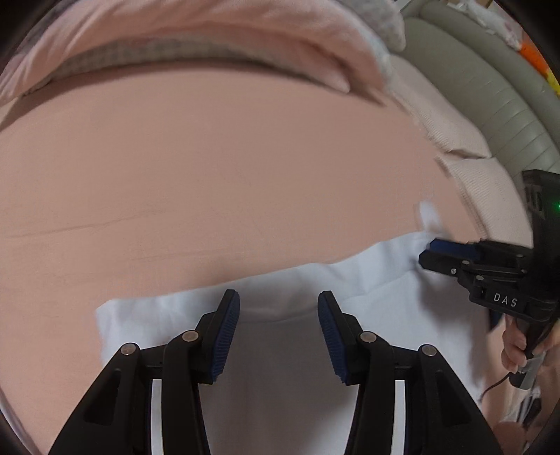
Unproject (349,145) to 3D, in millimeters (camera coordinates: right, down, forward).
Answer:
(86, -110, 229)

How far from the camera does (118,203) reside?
13.7 cm

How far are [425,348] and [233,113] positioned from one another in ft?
0.83

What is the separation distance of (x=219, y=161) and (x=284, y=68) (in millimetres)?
262

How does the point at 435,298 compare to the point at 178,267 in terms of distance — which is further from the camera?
the point at 435,298

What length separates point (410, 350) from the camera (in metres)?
0.06

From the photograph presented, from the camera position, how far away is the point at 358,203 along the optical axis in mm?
191

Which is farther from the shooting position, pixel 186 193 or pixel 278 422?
pixel 186 193

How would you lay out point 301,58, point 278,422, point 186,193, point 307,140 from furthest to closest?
1. point 301,58
2. point 307,140
3. point 186,193
4. point 278,422

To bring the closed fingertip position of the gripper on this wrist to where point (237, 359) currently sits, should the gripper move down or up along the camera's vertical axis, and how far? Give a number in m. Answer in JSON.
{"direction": "down", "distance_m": 0.040}

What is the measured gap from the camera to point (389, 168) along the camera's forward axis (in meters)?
0.23

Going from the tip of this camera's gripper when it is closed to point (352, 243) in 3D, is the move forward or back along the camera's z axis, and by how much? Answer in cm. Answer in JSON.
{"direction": "forward", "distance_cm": 4.0}

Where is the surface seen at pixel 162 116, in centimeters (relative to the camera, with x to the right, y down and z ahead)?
(-12.4, -13.2, 18.4)

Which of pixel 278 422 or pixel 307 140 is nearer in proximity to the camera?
pixel 278 422

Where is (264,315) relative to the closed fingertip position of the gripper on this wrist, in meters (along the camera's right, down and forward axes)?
(-0.008, 0.014, 0.002)

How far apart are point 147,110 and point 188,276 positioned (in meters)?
0.20

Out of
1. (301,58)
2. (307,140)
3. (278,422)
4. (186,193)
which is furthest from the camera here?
(301,58)

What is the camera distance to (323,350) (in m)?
0.13

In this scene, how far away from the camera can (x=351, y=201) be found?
0.624 ft

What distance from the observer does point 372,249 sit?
6.81 inches

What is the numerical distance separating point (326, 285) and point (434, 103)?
1.936 ft

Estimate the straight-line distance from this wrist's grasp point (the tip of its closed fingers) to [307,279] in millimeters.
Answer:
28

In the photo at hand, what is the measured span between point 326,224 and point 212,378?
0.462 feet

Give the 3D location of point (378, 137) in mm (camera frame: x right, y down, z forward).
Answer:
(143, -143, 258)

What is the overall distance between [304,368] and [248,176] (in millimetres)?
152

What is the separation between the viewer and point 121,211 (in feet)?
0.44

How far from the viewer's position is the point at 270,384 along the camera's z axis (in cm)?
11.4
